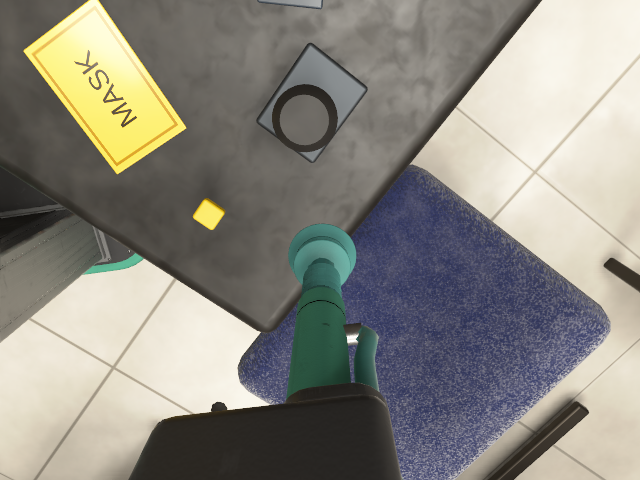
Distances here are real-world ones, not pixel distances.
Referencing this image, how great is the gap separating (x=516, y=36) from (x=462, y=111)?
0.207 meters

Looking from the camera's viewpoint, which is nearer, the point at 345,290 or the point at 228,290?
the point at 228,290

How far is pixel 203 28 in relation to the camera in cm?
44.8

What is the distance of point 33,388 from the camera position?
1495mm

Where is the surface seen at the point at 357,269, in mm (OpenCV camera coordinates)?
(59, 46, 754)

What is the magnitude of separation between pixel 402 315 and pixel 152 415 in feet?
3.578

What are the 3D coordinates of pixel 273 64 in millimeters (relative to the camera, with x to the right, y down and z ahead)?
(-45, -168, 458)

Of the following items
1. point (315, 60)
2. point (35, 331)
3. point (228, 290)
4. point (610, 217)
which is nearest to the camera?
point (315, 60)

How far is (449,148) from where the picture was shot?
1234 mm

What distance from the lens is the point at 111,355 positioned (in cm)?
145.2

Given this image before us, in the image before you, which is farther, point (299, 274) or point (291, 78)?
point (291, 78)

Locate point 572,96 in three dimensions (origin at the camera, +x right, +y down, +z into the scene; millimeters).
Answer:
(627, -356, 1188)

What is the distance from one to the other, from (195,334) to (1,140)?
1.015 meters

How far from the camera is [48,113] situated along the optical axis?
0.475 metres

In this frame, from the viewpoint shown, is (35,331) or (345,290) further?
(35,331)

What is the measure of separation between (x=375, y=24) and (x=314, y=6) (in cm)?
5.9

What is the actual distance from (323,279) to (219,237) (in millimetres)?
349

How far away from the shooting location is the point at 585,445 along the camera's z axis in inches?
60.65

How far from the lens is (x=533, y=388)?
0.822 m

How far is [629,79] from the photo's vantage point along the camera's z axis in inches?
46.18

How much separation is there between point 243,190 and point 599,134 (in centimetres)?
109.1

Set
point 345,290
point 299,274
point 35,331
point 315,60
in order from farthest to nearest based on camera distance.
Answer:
1. point 35,331
2. point 345,290
3. point 315,60
4. point 299,274

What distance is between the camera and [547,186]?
126.3 cm
